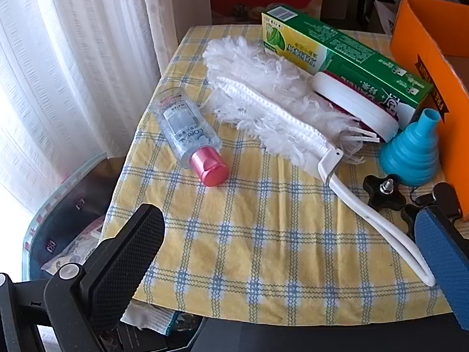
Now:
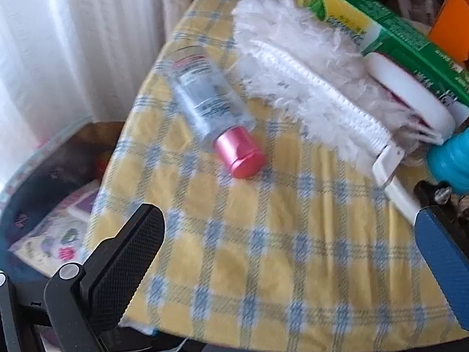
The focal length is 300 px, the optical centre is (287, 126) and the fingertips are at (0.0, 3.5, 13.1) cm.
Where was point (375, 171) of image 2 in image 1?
[319, 171]
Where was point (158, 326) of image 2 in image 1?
[153, 305]
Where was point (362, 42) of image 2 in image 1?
[315, 63]
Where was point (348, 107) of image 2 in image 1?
[292, 121]
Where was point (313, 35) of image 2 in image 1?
[260, 67]
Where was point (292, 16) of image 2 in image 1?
[244, 53]
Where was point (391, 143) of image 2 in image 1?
[331, 146]
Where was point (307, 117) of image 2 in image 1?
[262, 133]
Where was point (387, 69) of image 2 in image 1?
[329, 84]
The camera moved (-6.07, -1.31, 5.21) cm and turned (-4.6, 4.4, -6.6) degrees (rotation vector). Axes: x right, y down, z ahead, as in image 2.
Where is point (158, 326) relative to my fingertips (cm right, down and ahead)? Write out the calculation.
Match in image 1: (153, 305)
Lens distortion: too large to triangulate
Depth ≈ 14.3 cm
Right of the camera ≈ -8.0 cm
Down from the camera ≈ 12.5 cm
Offset = (right, down, depth) − fingertips = (-8.0, 12.5, 14.3) − (0.0, 3.5, 13.1) = (-8.0, 9.0, 1.2) cm
Between the fingers? no
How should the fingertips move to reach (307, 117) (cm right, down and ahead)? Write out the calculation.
Match in image 1: (262, 133)
Lens distortion: small
Corrected for the turn = (262, 133) rotated by (4.6, -4.4, 6.6) degrees = (239, 105)
Parallax in x = 239 − 307 = -68 px
Pixels from centre = 239 − 287 = -48 px
Depth = (focal length × move right − pixels from centre × move ahead) / parallax = (300 × (-6.07) − (-48) × 5.21) / (-68) = (-1821 − (-250.08)) / (-68) = -1570.92 / (-68) = 23.1 cm
Right of the camera = (x − centre x) × depth / focal length = (307 − 287) × 23.1 / 300 = 1.5 cm
Down from the camera = (y − centre y) × depth / focal length = (117 − 126) × 23.1 / 300 = -0.7 cm
Offset = (right, down, depth) − fingertips = (1.5, -0.7, 23.1) − (0.0, 3.5, 13.1) = (1.5, -4.2, 10.0) cm
Between the fingers? no
